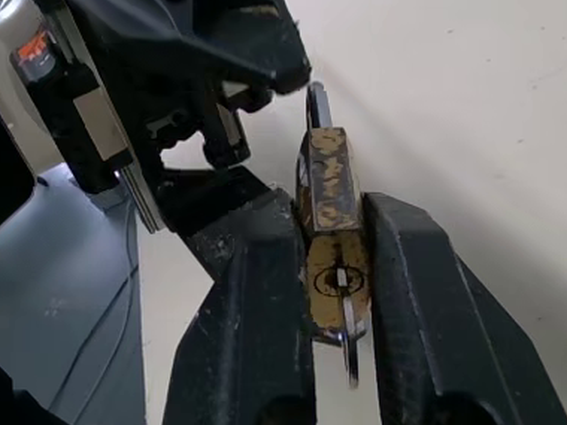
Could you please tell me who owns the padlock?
The photo can't show that.
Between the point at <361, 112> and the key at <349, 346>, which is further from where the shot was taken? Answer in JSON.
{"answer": "point at <361, 112>"}
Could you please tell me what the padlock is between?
The padlock is between the two black gripper fingers.
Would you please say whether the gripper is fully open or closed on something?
Closed on something.
